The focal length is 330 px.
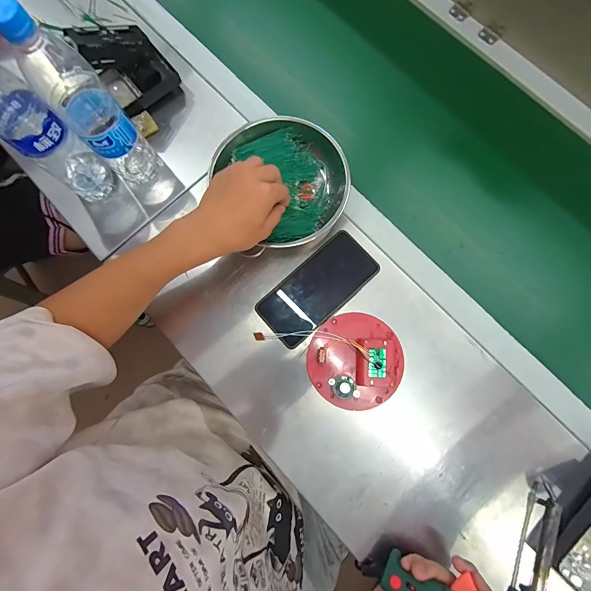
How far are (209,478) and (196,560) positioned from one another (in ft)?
0.369

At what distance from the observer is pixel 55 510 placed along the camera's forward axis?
0.189 m

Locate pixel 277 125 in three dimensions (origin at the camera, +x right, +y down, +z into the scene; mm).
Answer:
(-25, -242, 464)

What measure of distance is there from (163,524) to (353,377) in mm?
254

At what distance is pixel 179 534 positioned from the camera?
0.246 metres

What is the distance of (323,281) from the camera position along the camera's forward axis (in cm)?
43.6

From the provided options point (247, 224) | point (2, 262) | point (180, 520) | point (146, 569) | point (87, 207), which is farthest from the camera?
point (2, 262)

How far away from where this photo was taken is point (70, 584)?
6.88 inches

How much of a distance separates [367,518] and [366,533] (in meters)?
0.018

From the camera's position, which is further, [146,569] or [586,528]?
[586,528]

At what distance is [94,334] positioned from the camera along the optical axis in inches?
14.40

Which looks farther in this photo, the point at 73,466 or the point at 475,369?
the point at 475,369

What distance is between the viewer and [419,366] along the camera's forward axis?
43.1 cm

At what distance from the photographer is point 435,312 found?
44.0 cm

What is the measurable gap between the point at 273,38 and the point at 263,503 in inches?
45.28

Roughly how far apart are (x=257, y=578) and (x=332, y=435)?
6.36 inches

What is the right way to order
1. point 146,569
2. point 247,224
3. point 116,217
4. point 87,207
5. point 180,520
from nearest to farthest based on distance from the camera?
point 146,569, point 180,520, point 247,224, point 87,207, point 116,217

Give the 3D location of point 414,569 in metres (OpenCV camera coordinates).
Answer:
(0.127, 0.292, 0.347)

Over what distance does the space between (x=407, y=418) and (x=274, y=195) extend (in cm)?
32.2

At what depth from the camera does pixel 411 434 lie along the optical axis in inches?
16.18

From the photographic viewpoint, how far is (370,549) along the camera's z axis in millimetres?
402

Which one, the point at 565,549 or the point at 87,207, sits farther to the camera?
the point at 87,207

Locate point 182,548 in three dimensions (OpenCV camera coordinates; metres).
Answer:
(-0.084, 0.187, 0.240)
